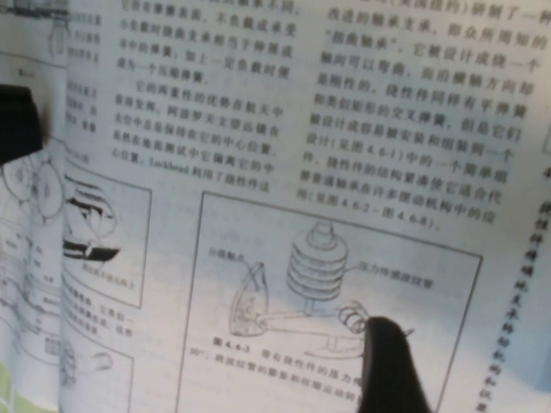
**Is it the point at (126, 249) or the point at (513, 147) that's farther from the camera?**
the point at (126, 249)

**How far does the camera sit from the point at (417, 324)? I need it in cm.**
around 12.9 cm

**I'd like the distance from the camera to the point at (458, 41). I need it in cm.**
around 11.2 cm

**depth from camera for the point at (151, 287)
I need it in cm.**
around 15.8 cm

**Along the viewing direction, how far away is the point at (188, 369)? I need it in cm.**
around 16.0 cm

